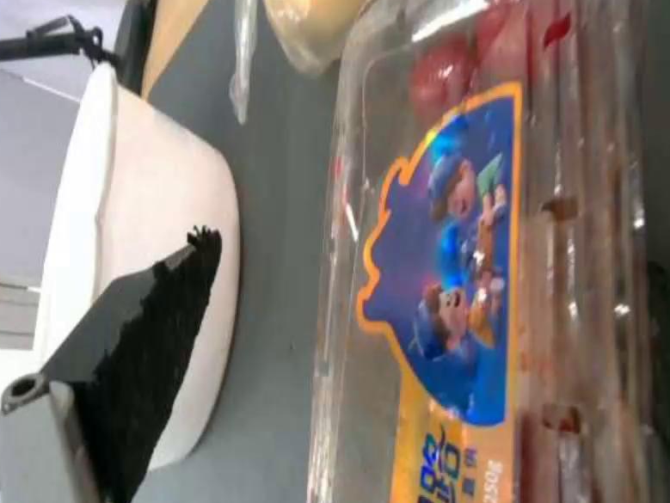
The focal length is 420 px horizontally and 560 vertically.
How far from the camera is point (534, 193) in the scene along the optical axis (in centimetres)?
9.8

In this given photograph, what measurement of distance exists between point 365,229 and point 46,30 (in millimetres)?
775

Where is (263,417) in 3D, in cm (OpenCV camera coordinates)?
(-4.0, 7.2, 24.4)

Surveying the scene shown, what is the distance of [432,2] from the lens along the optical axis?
13.3 centimetres

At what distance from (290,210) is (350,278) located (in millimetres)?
114

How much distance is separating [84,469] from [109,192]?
176 mm

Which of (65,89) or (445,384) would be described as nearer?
(445,384)

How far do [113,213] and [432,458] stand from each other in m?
0.19

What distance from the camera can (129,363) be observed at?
0.268 ft

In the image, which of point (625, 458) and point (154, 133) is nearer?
point (625, 458)

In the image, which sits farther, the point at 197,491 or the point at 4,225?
the point at 4,225

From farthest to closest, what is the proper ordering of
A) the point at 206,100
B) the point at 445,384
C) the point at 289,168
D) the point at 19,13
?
1. the point at 19,13
2. the point at 206,100
3. the point at 289,168
4. the point at 445,384

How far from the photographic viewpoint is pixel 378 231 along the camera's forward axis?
0.14 metres

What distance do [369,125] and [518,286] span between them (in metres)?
0.07

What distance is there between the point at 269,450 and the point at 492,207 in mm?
176

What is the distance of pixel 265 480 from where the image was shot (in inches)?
9.26

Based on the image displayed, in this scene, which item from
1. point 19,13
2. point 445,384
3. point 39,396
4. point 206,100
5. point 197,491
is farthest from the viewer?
point 19,13

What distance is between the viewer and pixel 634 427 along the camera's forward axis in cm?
8.3

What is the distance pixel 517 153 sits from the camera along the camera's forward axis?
0.10m

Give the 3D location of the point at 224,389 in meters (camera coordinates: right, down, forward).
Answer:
(-0.072, 0.069, 0.283)

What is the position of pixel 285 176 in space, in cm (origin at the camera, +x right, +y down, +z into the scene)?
(-3.0, -3.4, 25.7)

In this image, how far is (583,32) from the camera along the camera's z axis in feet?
0.32

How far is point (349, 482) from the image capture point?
0.13m
